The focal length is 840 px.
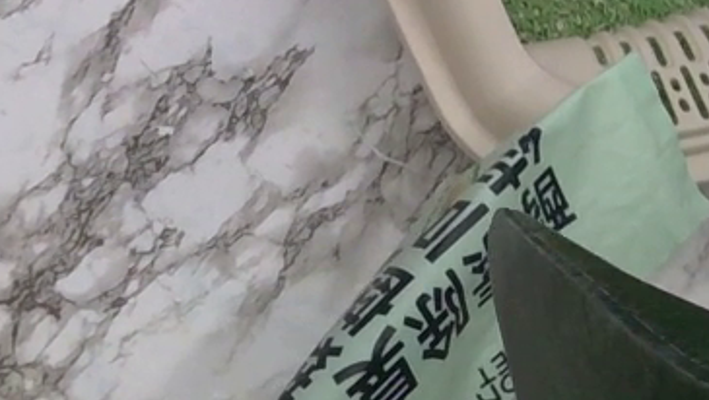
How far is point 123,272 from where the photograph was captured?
0.425 metres

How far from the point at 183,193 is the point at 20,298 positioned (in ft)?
0.322

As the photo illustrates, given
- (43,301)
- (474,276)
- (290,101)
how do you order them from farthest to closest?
(290,101) > (43,301) > (474,276)

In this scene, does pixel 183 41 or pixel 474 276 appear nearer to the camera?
pixel 474 276

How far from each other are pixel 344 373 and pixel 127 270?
0.710 ft

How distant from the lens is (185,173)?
0.439 metres

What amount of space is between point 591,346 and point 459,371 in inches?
6.43

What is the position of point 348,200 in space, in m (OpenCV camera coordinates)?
(-0.004, 0.000, 0.437)

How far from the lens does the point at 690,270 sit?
0.430m

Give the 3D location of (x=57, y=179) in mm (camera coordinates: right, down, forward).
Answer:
(-159, -11, 437)

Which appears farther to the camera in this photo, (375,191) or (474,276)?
(375,191)

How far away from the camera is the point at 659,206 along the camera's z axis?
0.937ft

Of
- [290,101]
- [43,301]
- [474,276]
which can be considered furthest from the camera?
[290,101]

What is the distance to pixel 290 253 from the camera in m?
0.429

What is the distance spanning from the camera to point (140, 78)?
453mm

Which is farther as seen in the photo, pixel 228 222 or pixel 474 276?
pixel 228 222

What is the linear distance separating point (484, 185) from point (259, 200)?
19.0 centimetres

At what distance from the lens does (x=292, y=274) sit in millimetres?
427

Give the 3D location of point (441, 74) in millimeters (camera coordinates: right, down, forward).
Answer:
(37, -55, 366)

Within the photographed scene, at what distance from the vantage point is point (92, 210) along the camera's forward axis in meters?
0.433

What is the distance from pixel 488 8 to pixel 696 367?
28.2 centimetres

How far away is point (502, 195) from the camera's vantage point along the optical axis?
266 mm
